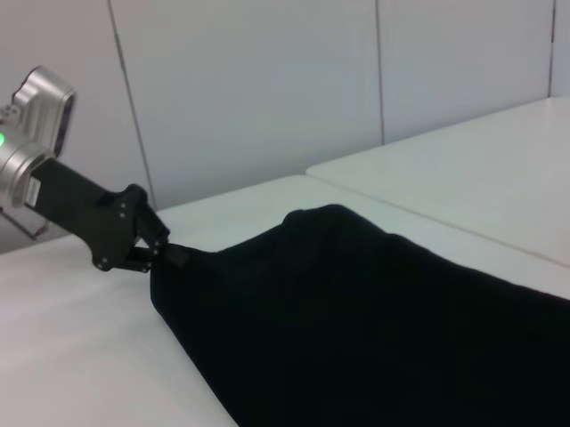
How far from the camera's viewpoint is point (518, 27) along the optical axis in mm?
965

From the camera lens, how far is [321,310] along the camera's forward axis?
42.0 centimetres

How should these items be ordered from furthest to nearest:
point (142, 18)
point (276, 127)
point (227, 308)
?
point (276, 127) → point (142, 18) → point (227, 308)

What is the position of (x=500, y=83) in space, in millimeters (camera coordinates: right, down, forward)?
(382, -240, 990)

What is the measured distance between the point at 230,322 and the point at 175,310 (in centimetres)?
5.6

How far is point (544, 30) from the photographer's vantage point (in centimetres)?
99.5

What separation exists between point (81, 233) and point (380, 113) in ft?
1.907

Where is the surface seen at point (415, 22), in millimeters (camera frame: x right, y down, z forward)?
(199, -308, 869)

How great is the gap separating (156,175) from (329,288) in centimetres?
40.0

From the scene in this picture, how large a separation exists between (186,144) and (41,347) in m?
0.397

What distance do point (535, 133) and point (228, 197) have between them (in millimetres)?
489

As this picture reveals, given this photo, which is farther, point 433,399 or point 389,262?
point 389,262

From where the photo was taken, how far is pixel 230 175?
0.811m

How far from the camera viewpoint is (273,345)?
38.4cm

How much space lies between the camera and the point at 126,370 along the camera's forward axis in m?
0.386

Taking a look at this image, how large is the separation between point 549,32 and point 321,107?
487 millimetres

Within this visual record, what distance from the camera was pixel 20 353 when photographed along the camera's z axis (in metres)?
0.427

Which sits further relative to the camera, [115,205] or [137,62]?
[137,62]

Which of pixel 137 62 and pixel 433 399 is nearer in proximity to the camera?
pixel 433 399

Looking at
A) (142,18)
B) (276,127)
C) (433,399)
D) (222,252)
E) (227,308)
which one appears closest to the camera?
(433,399)

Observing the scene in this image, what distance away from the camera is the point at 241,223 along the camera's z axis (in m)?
0.637

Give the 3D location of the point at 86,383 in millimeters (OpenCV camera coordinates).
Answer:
(-141, 117, 377)

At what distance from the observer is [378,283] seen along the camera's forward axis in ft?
1.473
